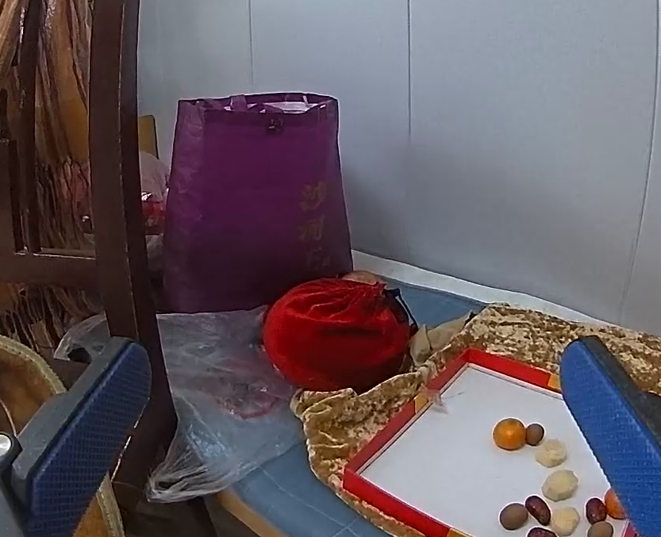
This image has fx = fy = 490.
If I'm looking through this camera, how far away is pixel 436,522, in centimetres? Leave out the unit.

36

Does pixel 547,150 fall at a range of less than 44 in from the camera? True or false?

True.

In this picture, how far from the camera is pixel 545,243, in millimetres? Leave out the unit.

685

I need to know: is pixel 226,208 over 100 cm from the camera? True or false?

False.

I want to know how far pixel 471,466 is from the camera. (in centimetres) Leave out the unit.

45

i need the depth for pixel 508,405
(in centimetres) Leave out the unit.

53

